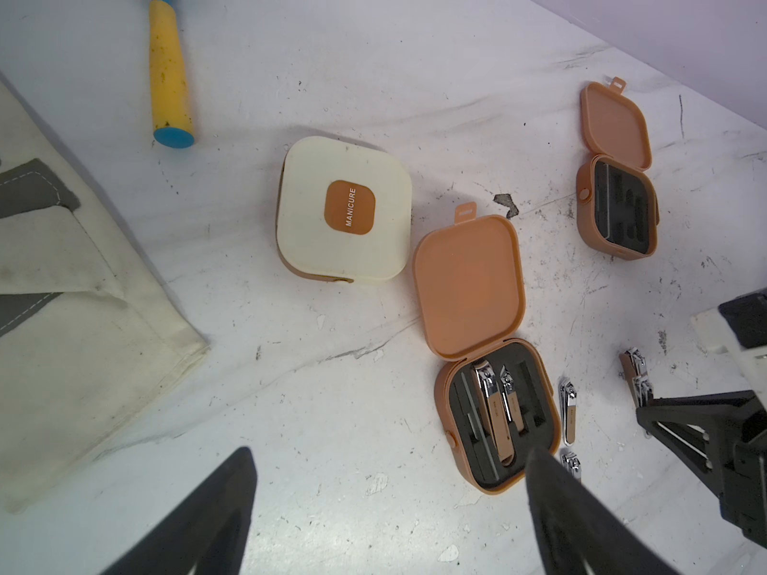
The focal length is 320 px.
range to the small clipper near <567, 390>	32.6 cm
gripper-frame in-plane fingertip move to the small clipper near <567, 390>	Right: 17.3 cm; down: 14.9 cm
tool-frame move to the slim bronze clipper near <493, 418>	Right: 8.6 cm; down: 13.8 cm; forward: 14.1 cm
